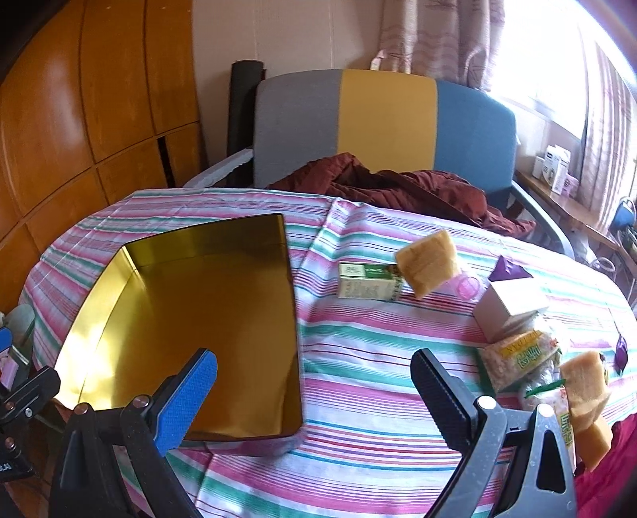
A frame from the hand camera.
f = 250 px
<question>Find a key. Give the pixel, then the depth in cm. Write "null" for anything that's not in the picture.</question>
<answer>null</answer>
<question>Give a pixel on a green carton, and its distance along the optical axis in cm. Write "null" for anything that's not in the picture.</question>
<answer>(370, 281), 25.8 centimetres</answer>
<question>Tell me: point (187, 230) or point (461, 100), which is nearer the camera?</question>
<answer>point (187, 230)</answer>
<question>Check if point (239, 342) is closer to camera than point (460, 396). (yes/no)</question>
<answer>no</answer>
